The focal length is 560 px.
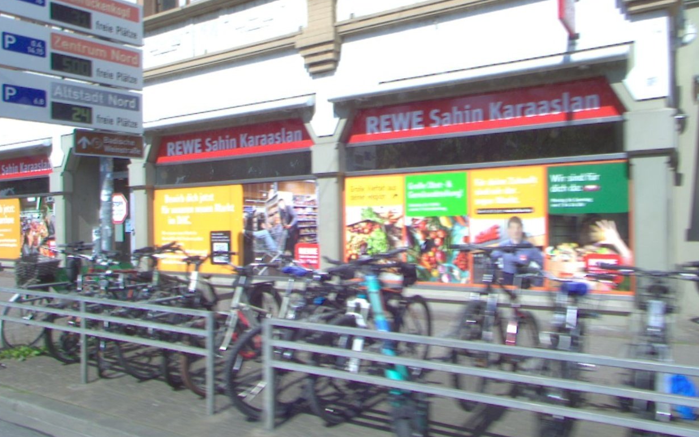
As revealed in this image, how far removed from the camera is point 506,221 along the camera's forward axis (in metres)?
7.74

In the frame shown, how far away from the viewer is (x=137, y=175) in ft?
37.4

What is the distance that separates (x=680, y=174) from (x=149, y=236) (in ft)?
31.3

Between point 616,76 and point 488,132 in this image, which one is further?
point 488,132

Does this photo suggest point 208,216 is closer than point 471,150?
Yes

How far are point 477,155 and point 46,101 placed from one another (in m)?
9.53

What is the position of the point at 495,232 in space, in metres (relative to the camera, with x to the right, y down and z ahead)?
(2.04, 0.19, 7.82)

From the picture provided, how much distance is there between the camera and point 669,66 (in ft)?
21.3

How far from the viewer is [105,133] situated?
24.3 feet

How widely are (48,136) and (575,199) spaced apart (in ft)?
38.9

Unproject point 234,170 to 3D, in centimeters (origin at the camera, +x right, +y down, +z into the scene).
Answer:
(-274, -111, 1324)

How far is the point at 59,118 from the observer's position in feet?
22.5

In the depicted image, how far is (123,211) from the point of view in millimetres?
13298

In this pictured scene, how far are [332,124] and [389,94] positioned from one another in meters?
1.14

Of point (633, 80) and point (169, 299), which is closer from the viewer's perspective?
point (169, 299)

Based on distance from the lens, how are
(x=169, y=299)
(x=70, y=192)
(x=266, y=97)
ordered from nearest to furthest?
1. (x=169, y=299)
2. (x=266, y=97)
3. (x=70, y=192)

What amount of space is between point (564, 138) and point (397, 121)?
5577 mm

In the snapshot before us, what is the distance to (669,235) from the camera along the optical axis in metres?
6.49

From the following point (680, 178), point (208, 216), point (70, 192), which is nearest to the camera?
point (680, 178)

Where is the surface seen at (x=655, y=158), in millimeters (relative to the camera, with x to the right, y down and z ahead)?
(3605, -680, 6574)

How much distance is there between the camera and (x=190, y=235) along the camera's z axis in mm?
11004

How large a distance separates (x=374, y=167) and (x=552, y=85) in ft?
11.7

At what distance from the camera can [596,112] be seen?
7092 millimetres
